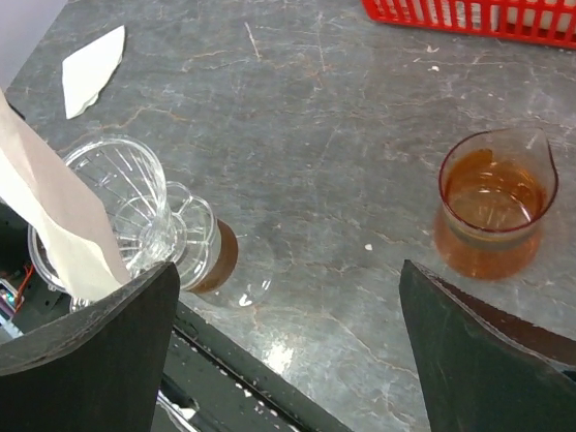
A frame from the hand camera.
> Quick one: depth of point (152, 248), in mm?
That's 291 millimeters.
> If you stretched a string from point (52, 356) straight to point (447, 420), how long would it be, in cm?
Roughly 8.8 centimeters in a straight line.
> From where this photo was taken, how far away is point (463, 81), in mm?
Estimated at 450 millimeters.
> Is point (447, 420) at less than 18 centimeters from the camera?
yes
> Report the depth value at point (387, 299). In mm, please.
411 millimeters.
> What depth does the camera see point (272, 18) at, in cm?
Maybe 56.3 centimeters.
